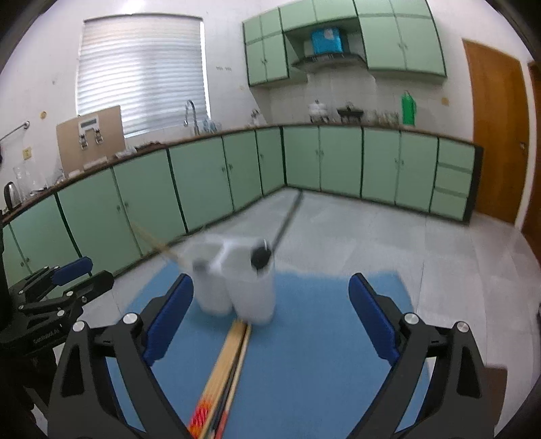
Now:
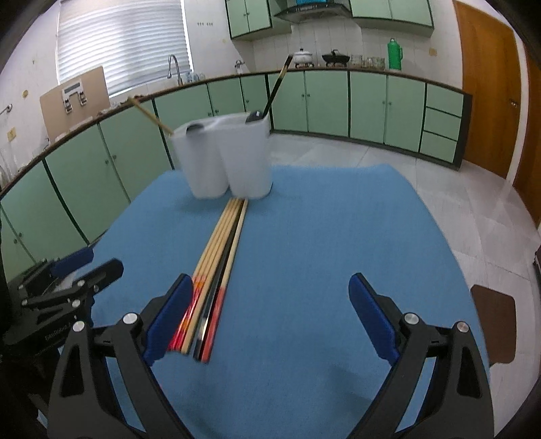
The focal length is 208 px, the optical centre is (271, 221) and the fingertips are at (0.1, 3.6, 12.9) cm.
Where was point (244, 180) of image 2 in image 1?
[248, 305]
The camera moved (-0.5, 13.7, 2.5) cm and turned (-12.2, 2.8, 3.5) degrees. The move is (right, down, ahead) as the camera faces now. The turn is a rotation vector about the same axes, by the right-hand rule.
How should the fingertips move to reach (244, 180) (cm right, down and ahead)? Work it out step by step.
Same point in image 1: (248, 305)
Lens distortion: too large to triangulate
Estimated depth: about 30.3 cm
Right of the camera = (x - centre x) * depth / focal length = (244 - 271) * 30.3 / 208 = -3.9 cm
Down from the camera = (y - centre y) * depth / focal length = (180 - 221) * 30.3 / 208 = -6.0 cm
Offset = (right, down, depth) - fingertips = (-3.9, -6.0, 30.3) - (0.1, 3.6, 12.9) = (-4.0, -9.6, 17.4) cm
Is that point where the fingertips would close? no
